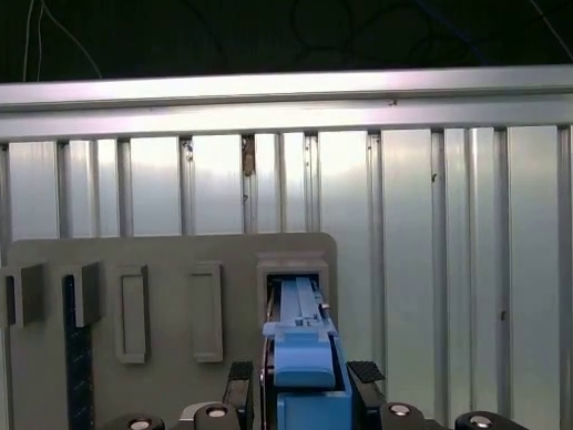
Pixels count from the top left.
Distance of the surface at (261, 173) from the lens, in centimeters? 27.6 cm
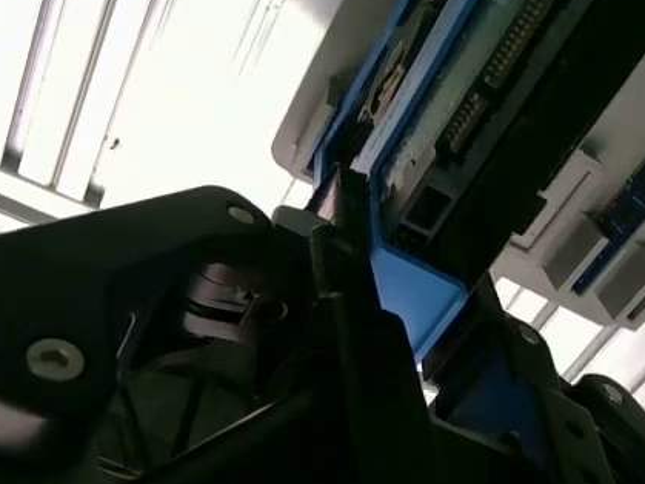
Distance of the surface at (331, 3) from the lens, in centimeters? 25.7 cm
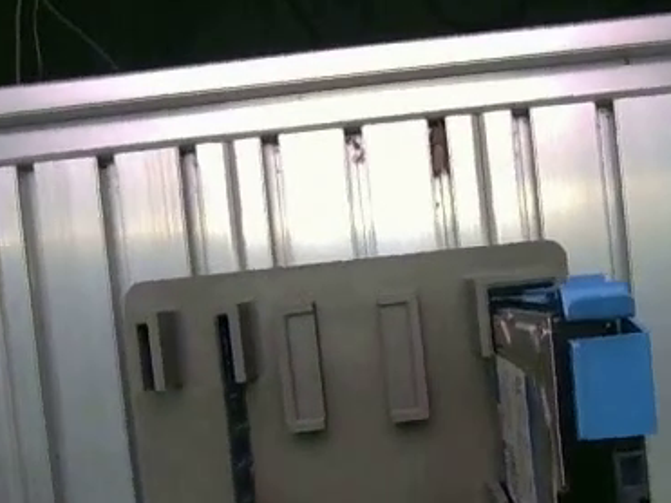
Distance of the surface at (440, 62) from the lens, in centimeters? 33.9 cm
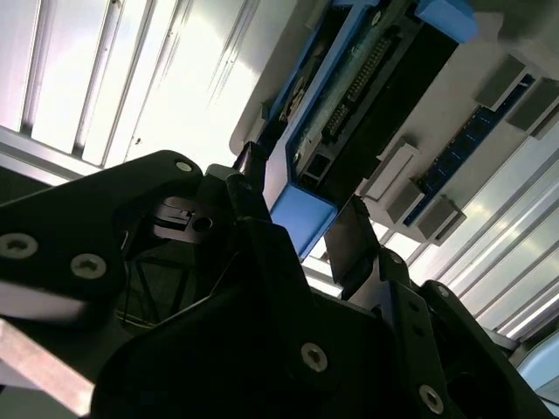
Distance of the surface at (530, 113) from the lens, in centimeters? 24.8 cm
